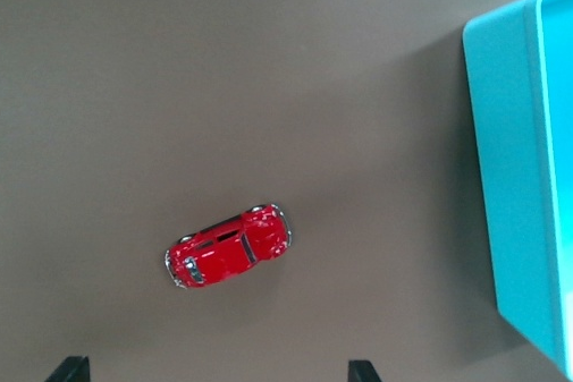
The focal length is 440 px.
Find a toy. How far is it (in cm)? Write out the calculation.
Pixel: (227, 247)
Opposite edges: (170, 273), (286, 224)
Span in pixels = √((286 - 170)² + (273 - 224)²) = 126 px
True span ≈ 11.1 cm
Distance = focal length · true span / span in pixels = 440 · 11.1 / 126 = 38.8 cm
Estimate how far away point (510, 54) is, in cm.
32.4
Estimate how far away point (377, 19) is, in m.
0.37
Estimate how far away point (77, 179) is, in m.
0.37
